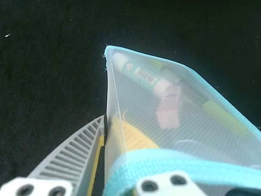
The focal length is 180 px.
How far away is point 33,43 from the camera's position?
0.854ft

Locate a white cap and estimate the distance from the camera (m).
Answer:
[120,61], 0.240 m

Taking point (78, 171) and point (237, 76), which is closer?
point (78, 171)

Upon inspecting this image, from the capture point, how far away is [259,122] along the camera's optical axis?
0.27 m

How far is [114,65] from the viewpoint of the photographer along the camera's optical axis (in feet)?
0.77

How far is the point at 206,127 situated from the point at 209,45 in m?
0.14

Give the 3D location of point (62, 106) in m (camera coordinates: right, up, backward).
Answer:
(-0.095, -0.013, -0.258)

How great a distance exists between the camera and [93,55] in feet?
0.87

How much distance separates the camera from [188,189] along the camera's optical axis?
69 millimetres

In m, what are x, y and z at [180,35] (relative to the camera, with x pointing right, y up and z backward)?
(0.074, 0.091, -0.275)

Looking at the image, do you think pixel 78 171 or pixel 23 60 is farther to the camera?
pixel 23 60

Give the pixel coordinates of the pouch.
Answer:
[163,122]

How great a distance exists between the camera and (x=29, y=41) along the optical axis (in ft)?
0.85

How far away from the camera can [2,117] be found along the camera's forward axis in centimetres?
25.1

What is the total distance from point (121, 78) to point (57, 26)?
0.13 m

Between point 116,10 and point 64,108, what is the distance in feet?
0.52

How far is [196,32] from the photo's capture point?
0.28 meters

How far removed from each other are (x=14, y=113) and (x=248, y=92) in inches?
13.25
